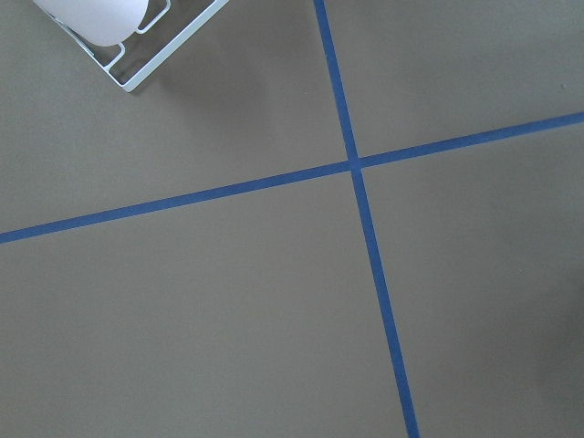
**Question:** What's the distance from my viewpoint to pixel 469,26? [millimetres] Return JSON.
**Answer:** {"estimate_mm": 410}

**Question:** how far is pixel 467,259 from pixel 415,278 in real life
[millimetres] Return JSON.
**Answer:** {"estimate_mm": 51}

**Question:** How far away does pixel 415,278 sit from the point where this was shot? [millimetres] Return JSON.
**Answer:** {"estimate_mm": 392}

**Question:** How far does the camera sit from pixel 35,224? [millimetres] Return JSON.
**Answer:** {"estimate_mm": 424}

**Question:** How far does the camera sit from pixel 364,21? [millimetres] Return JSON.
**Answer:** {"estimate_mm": 418}

